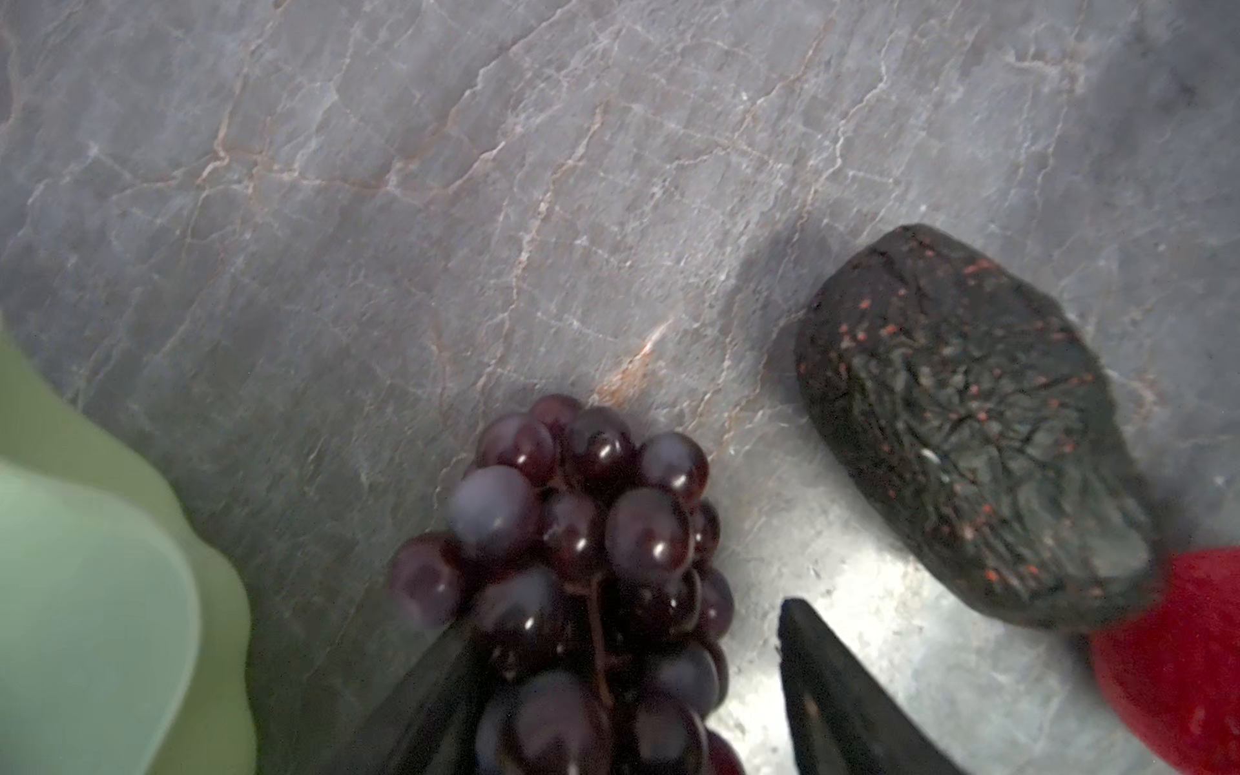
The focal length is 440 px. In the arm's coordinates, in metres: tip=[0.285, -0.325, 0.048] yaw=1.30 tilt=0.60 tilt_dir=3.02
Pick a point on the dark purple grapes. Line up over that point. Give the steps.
Dark purple grapes: at (589, 537)
Spot straight below the gripper: (622, 633)
Gap right in the picture ~ -0.006 m
Gap up in the picture ~ 0.020 m
Picture right, in the arm's axes = (cos(yaw), sin(yaw)) = (cos(1.30), sin(1.30)) = (0.267, 0.964)
Picture up, in the arm's axes = (-sin(yaw), cos(yaw)) = (-0.964, 0.267)
Move = gap right * picture right + gap up * picture up = -0.006 * (0.267, 0.964) + 0.020 * (-0.964, 0.267) = (-0.021, 0.000) m
New position = tip + move = (0.285, -0.325) + (-0.021, 0.000) = (0.264, -0.325) m
Length of the move = sqrt((-0.021)**2 + 0.000**2) = 0.021 m
Lined up to begin with (within 0.02 m)? 0.021 >= 0.02, so no
